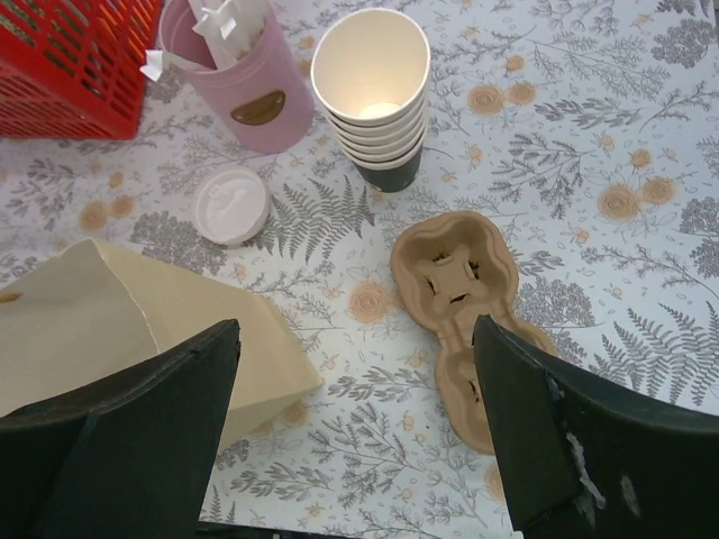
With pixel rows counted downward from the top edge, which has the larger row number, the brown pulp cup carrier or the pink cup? the brown pulp cup carrier
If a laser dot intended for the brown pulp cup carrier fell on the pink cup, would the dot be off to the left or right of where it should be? left
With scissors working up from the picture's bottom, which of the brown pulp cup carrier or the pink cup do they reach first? the brown pulp cup carrier
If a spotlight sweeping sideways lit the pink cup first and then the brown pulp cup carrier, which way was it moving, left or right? right
